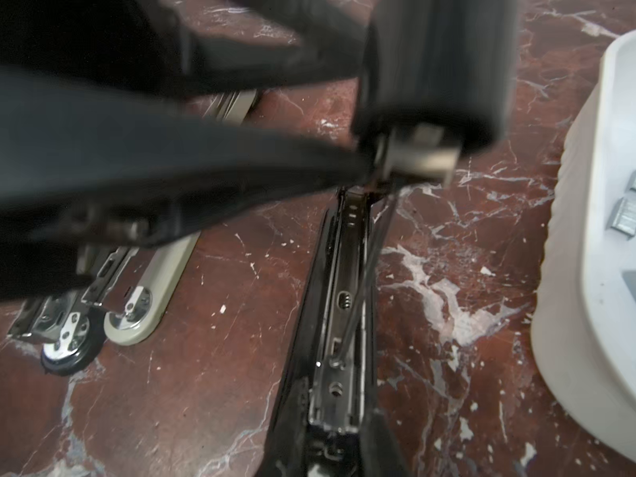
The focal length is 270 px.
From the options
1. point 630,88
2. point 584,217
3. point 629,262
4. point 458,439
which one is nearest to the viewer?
point 584,217

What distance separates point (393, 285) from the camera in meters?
0.17

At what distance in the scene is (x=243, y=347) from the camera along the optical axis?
17.0 centimetres

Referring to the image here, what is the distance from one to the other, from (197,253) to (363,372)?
166 mm

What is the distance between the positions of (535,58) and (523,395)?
30.4 centimetres

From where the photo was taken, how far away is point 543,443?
0.13 m

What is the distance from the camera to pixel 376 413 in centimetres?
7.0

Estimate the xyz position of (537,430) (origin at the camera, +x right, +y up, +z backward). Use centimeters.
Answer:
(10.9, -8.9, -12.8)

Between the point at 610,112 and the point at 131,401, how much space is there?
304 mm

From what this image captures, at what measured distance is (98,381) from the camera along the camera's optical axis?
6.85 inches

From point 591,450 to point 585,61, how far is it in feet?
1.04

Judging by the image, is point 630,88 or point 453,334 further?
point 630,88

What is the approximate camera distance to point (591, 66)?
249mm

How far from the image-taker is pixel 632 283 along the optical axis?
0.15 metres

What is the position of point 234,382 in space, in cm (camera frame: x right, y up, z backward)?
(-4.9, -8.0, -16.1)

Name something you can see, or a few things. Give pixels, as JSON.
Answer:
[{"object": "tray", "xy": [564, 247]}, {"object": "stapler", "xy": [343, 315]}, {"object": "blurred black mass", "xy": [123, 144]}]

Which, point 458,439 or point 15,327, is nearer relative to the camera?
point 458,439

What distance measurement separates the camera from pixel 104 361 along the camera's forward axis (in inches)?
7.09
